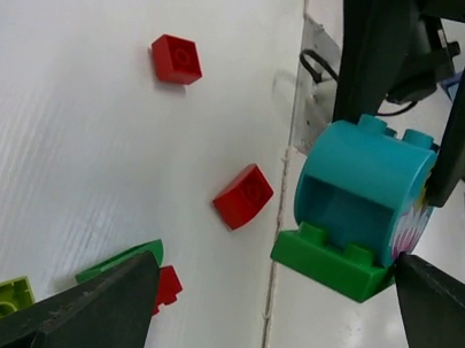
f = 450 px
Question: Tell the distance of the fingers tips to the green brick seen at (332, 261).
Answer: 2.7 cm

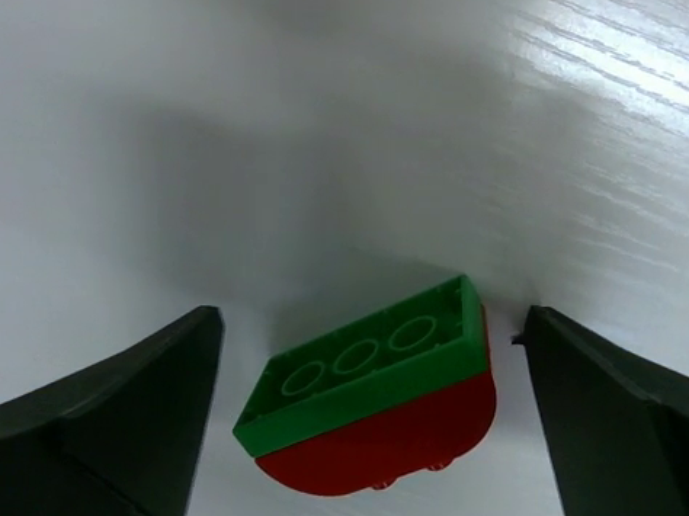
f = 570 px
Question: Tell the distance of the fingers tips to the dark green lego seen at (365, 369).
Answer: 2.0 cm

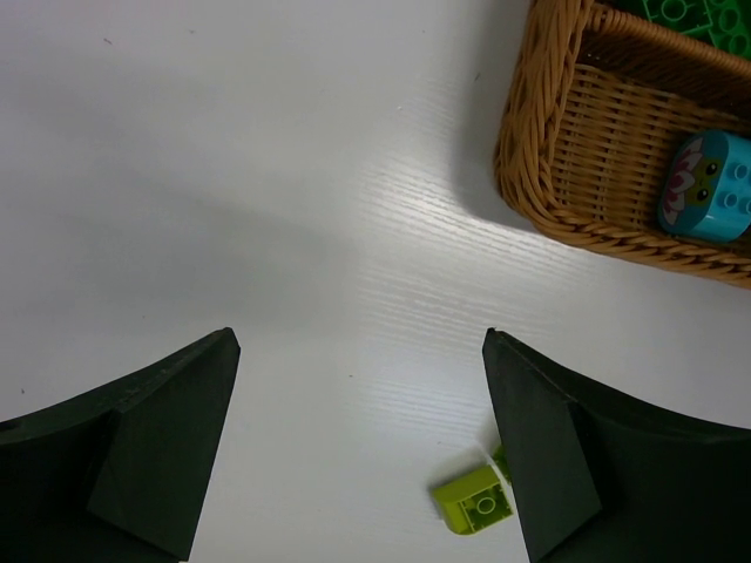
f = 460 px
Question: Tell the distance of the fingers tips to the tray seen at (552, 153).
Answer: 14.1 cm

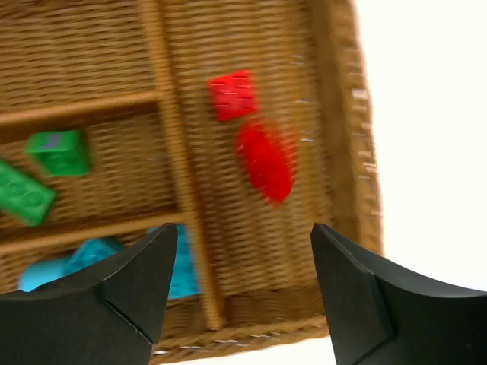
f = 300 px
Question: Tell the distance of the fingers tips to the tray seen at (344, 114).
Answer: 11.1 cm

